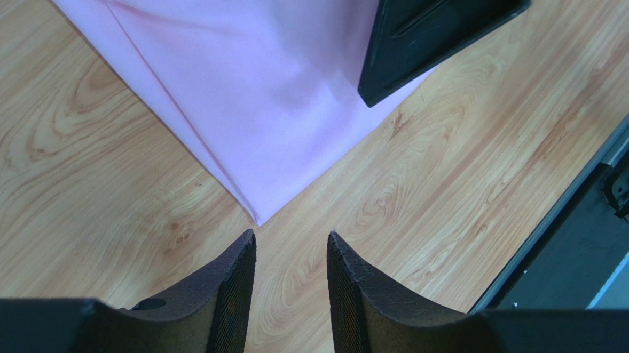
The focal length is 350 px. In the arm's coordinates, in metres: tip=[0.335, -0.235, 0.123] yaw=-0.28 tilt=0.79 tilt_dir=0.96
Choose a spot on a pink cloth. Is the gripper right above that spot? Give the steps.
Pink cloth: at (241, 67)
Spot straight below the gripper: (243, 200)
Offset right in the picture ≈ -0.003 m
Offset up in the picture ≈ 0.093 m
Picture right, in the arm's axes = (cos(yaw), sin(yaw)) = (cos(-0.28), sin(-0.28)) = (0.961, -0.276)
Picture up, in the arm's axes = (-sin(yaw), cos(yaw)) = (0.276, 0.961)
Move = offset right × picture right + offset up × picture up = -0.003 × (0.961, -0.276) + 0.093 × (0.276, 0.961) = (0.023, 0.090) m
Goal = tip + move = (0.335, -0.235) + (0.023, 0.090) = (0.358, -0.145) m
Length of the move = √(0.023² + 0.090²) = 0.093 m
Lined up (within 0.02 m)? 0.093 ≥ 0.02, so no
